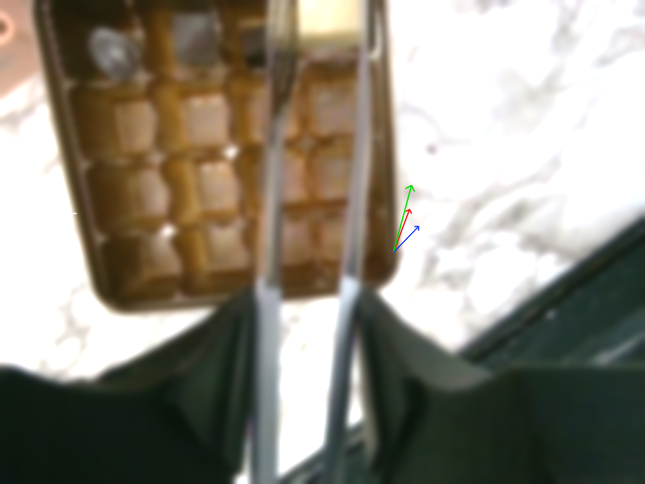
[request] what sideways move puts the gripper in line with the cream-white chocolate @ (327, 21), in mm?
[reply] right by 8 millimeters
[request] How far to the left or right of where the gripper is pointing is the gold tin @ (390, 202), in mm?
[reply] right by 44 millimeters
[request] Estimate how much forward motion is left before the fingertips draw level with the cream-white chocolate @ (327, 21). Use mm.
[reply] 80 millimeters
